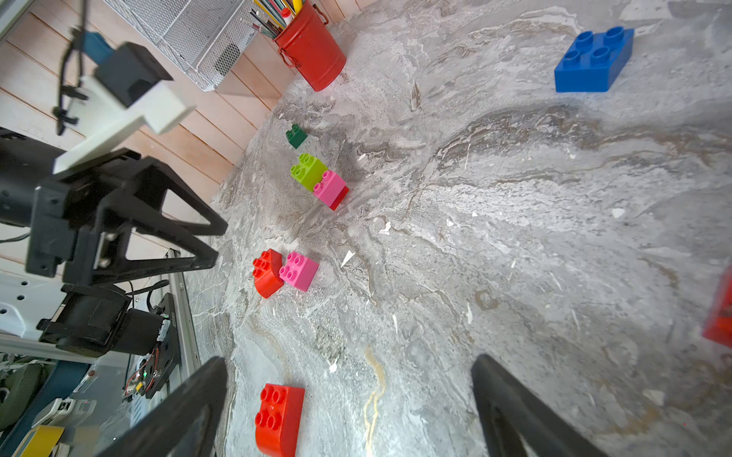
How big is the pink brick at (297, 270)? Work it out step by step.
Physical size ≈ 3.2 cm
Edges: (291, 284), (305, 257)
Size in the image = √((305 − 291)² + (284 − 257)²) = 30 px
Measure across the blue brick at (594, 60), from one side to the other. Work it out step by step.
Physical size ≈ 4.0 cm
Edges: (594, 33), (594, 91)
Size in the image = 91 − 33 = 58 px
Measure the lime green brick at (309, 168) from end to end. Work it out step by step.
Physical size ≈ 3.1 cm
Edges: (299, 181), (317, 159)
Size in the image = √((317 − 299)² + (181 − 159)²) = 28 px
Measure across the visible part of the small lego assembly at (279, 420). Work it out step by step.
Physical size ≈ 3.8 cm
Edges: (255, 417), (299, 424)
Size in the image = √((299 − 255)² + (424 − 417)²) = 45 px
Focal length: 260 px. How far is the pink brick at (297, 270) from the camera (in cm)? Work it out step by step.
Depth = focal length × physical size / size in the image = 260 × 3.2 / 30 = 27.7 cm
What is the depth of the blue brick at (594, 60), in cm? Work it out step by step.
Depth = focal length × physical size / size in the image = 260 × 4.0 / 58 = 17.9 cm
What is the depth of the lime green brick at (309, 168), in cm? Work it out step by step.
Depth = focal length × physical size / size in the image = 260 × 3.1 / 28 = 28.8 cm
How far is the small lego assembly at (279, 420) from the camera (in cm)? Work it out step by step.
Depth = focal length × physical size / size in the image = 260 × 3.8 / 45 = 22.0 cm
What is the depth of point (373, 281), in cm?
23.4
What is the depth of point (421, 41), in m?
0.374
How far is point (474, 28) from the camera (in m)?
0.310
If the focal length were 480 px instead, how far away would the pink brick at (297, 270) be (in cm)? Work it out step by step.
Depth = focal length × physical size / size in the image = 480 × 3.2 / 30 = 51.2 cm
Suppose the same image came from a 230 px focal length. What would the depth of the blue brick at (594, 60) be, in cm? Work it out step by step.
Depth = focal length × physical size / size in the image = 230 × 4.0 / 58 = 15.9 cm
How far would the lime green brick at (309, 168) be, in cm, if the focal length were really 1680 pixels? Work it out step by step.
Depth = focal length × physical size / size in the image = 1680 × 3.1 / 28 = 186.0 cm
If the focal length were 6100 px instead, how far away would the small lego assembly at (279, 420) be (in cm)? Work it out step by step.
Depth = focal length × physical size / size in the image = 6100 × 3.8 / 45 = 515.1 cm
